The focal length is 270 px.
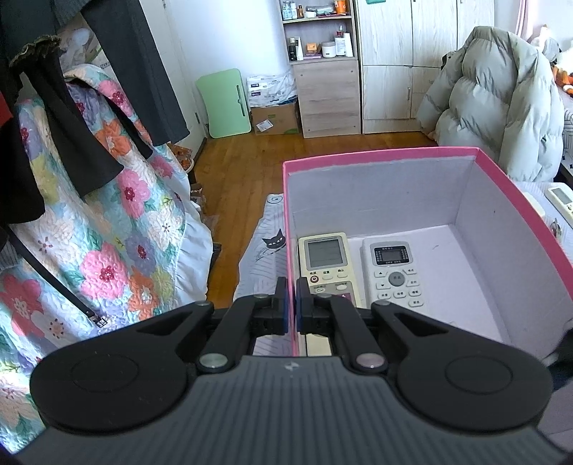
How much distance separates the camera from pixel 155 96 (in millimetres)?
603

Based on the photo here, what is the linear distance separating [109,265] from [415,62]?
6.405ft

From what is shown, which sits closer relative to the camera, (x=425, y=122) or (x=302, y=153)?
(x=425, y=122)

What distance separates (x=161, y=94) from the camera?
60.8 centimetres

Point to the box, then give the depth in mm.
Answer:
(379,157), 217 mm

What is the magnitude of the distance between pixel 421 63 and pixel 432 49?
146 millimetres

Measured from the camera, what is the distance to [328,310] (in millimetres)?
92

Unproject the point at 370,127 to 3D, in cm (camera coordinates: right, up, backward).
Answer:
(59.7, 68.4, -181.9)

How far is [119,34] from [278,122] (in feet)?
5.080

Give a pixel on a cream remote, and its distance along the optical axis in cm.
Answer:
[327,263], 24.8 cm

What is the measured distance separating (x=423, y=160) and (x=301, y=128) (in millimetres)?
1885

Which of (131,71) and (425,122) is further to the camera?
(425,122)

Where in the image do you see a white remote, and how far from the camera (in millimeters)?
[393,270], 235 millimeters

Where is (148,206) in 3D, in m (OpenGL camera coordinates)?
(-0.475, 0.047, -0.818)

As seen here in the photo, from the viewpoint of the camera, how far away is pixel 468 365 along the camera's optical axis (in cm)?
4.9

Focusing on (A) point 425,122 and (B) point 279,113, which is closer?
(A) point 425,122

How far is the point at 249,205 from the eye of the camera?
4.808 ft

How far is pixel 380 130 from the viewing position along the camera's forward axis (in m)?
1.827

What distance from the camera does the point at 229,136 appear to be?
2.169m

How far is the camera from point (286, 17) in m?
1.355
